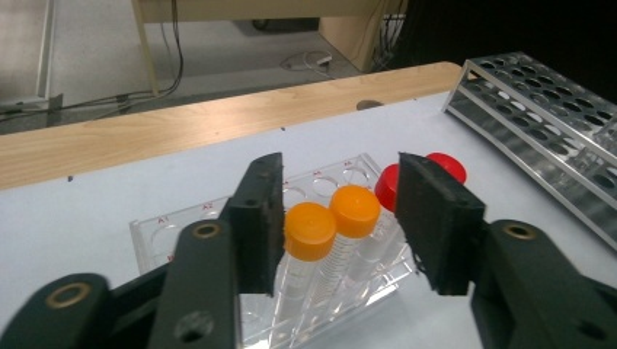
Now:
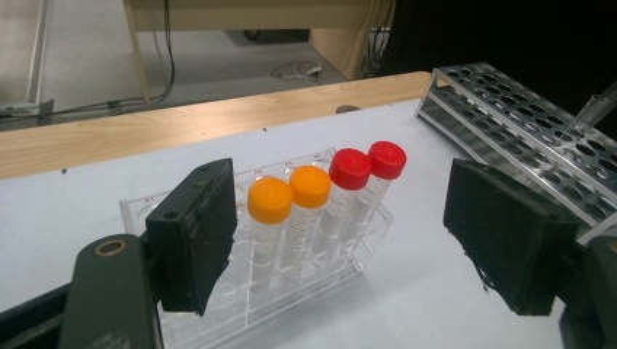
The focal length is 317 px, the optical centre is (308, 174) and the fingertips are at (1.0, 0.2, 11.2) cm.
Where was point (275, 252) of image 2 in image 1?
[309, 284]
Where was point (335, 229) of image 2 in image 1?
[375, 252]
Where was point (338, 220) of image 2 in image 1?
[379, 243]
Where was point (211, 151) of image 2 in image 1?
[226, 154]
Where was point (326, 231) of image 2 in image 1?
[365, 255]
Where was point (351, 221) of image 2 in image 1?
[392, 242]
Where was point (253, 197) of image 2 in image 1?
[291, 228]
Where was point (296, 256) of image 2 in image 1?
[331, 284]
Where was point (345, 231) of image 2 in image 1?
[385, 253]
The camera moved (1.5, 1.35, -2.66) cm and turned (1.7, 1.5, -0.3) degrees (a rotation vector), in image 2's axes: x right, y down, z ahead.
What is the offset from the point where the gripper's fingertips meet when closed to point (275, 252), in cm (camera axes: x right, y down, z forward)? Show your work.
Match in image 1: (309, 284)
Lens distortion: small
With the camera's turn undone = (309, 284) rotated by (-1.7, -1.5, 0.3) degrees = (300, 295)
Shift in y = 295 - 252 = 43 px
Pixels from centre = 295 - 174 = 121 px
Depth = (focal length * move down - pixels from centre * move ahead) / shift = (317 * 1.35 - 121 * (-2.66)) / 43 = (427.95 - (-321.86)) / 43 = 749.81 / 43 = 17.4 cm
Right of the camera = (x - centre x) * depth / focal length = (275 - 308) * 17.4 / 317 = -1.8 cm
Down from the camera = (y - centre y) * depth / focal length = (252 - 174) * 17.4 / 317 = 4.3 cm
Offset = (right, down, depth) - fingertips = (-1.8, 4.3, 17.4) - (1.0, 0.2, 11.2) = (-2.8, 4.1, 6.2) cm
Between the fingers? no
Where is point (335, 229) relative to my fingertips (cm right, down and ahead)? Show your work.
Match in image 1: (375, 252)
Lens distortion: small
With the camera's turn undone = (375, 252) rotated by (-1.7, -1.5, 0.3) degrees = (366, 262)
Shift in y = 262 - 229 = 33 px
Pixels from centre = 262 - 174 = 88 px
Depth = (focal length * move down - pixels from centre * move ahead) / shift = (317 * 1.35 - 88 * (-2.66)) / 33 = (427.95 - (-234.08)) / 33 = 662.03 / 33 = 20.1 cm
Right of the camera = (x - centre x) * depth / focal length = (335 - 308) * 20.1 / 317 = 1.7 cm
Down from the camera = (y - centre y) * depth / focal length = (229 - 174) * 20.1 / 317 = 3.5 cm
Offset = (right, down, depth) - fingertips = (1.7, 3.5, 20.1) - (1.0, 0.2, 11.2) = (0.7, 3.3, 8.9) cm
Between the fingers? no
